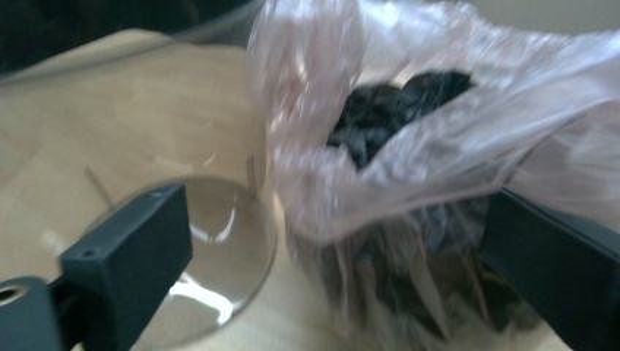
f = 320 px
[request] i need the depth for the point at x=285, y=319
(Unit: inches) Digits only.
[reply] 7.5
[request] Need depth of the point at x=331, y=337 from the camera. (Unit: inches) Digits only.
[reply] 7.2
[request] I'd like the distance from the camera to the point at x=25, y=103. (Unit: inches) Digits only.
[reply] 15.9
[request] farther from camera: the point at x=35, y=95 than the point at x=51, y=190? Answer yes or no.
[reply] Yes
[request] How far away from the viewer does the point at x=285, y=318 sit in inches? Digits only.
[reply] 7.5
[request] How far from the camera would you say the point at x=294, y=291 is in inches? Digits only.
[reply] 8.0
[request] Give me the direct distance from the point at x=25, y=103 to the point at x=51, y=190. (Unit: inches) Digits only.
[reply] 8.2
